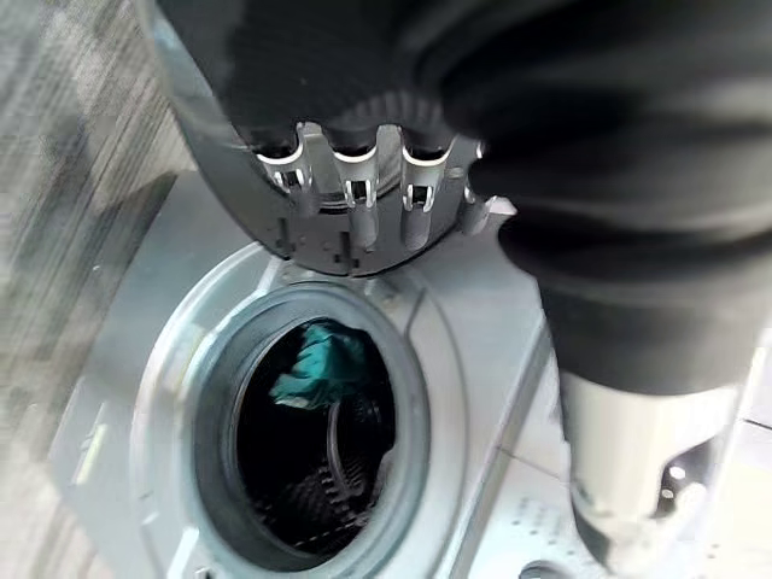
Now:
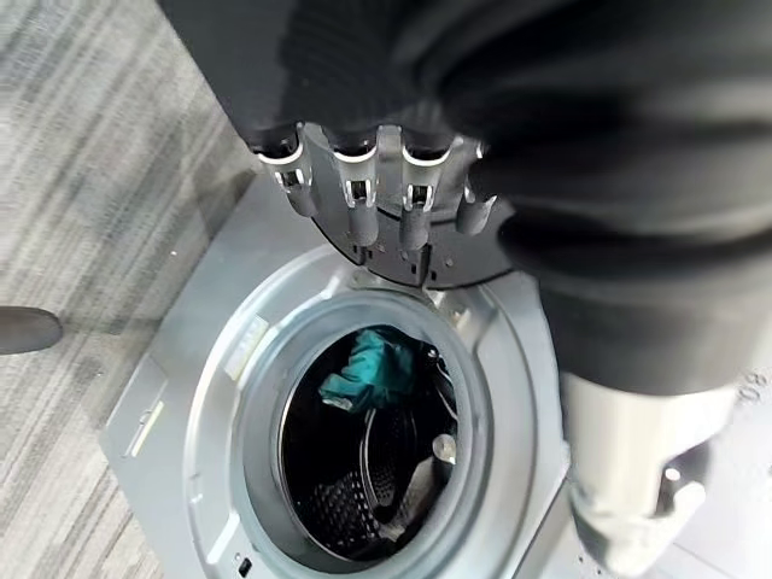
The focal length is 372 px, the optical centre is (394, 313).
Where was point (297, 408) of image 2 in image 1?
[247, 413]
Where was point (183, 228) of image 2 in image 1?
[103, 240]
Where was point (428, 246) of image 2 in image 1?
[345, 233]
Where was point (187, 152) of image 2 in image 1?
[96, 159]
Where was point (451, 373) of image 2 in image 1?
[387, 358]
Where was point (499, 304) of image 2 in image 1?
[426, 285]
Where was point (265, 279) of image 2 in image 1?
[196, 284]
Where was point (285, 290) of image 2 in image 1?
[218, 293]
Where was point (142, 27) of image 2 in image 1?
[26, 32]
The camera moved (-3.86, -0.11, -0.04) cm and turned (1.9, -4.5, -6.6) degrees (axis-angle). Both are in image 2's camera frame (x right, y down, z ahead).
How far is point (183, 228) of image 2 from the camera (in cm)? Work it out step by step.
In image 1: (103, 240)
Lens distortion: small
Without the rotation = (103, 240) rotated by (-1.9, 4.5, 6.6) degrees = (158, 227)
Parallax in x = 158 − 183 = -25 px
Pixels from centre = 158 − 394 = -236 px
Depth = (focal length × move right − pixels from centre × move ahead) ÷ parallax = (372 × (-3.86) − (-236) × (-0.04)) ÷ (-25) = (-1435.92 − 9.44) ÷ (-25) = -1445.36 ÷ (-25) = 57.8 cm
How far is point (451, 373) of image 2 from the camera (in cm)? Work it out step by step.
In image 1: (387, 358)
Lens distortion: small
Without the rotation = (387, 358) rotated by (-1.9, 4.5, 6.6) degrees = (410, 371)
Parallax in x = 410 − 451 = -41 px
Pixels from centre = 410 − 394 = 16 px
Depth = (focal length × move right − pixels from centre × move ahead) ÷ parallax = (372 × (-3.86) − 16 × (-0.04)) ÷ (-41) = (-1435.92 − (-0.64)) ÷ (-41) = -1435.28 ÷ (-41) = 35.0 cm
